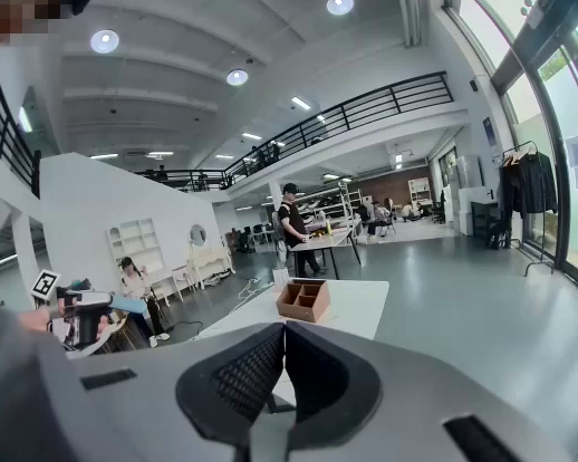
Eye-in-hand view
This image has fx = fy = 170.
1. The spot at (396, 199) is how far from the camera?
(A) 29 feet
(B) 47 feet
(C) 18 feet
(C) 18 feet
2. I'm checking: the spot at (167, 194) further than 8 feet from the camera?
(A) No
(B) Yes
(B) Yes
3. In this photo, does the box at (304, 299) lie less than 1 foot from the point the shot was taken from?
(A) No
(B) Yes
(A) No
4. How far away does the spot at (408, 259) sit from the point where this was shot?
(A) 40 feet
(B) 19 feet
(C) 9 feet
(D) 84 feet
(C) 9 feet
